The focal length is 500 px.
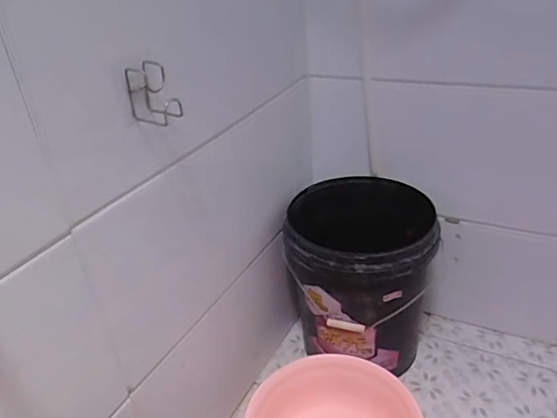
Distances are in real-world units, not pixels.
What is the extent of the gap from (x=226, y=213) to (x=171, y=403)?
1.360ft

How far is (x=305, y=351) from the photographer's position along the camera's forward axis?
47.86 inches

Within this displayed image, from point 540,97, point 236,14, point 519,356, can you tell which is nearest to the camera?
point 540,97

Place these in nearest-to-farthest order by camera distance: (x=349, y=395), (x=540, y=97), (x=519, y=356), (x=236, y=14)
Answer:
(x=540, y=97)
(x=349, y=395)
(x=519, y=356)
(x=236, y=14)

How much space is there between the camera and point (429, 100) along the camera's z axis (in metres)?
1.063

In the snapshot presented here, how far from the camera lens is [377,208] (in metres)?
1.156

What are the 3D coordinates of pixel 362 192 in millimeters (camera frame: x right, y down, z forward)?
(193, -39, 1148)

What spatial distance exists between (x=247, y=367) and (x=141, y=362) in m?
0.271

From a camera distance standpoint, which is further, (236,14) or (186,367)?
(236,14)

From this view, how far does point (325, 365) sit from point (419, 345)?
11.80 inches

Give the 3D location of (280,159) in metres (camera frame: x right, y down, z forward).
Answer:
(0.005, -0.146, 1.464)

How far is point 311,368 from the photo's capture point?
40.95 inches

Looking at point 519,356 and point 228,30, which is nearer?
point 519,356

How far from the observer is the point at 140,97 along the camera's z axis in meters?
0.682

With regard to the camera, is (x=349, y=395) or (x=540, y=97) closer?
(x=540, y=97)

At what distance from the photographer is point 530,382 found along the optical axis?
42.72 inches

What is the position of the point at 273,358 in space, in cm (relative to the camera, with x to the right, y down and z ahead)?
(-1.3, 36.5, 121.6)

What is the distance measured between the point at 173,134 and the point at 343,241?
58.8 cm

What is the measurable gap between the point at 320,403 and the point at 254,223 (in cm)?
40.5

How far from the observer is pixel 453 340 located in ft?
4.013

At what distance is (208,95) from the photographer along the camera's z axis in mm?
1610

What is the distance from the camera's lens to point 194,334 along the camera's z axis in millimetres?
1092

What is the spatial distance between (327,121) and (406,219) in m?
0.334
